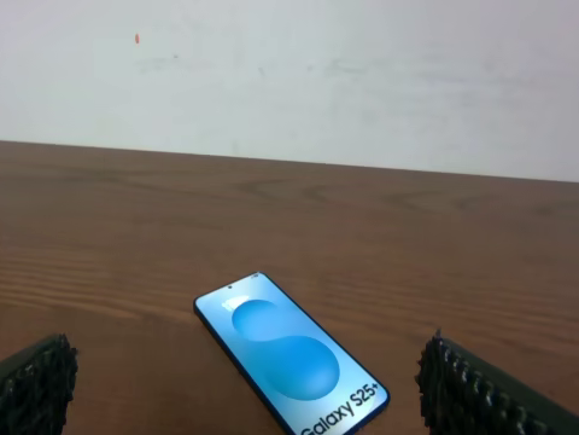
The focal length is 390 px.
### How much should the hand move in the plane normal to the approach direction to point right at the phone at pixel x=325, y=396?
Right by 5.0 cm, then down by 15.1 cm.

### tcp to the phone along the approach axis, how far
Approximately 11.2 cm.

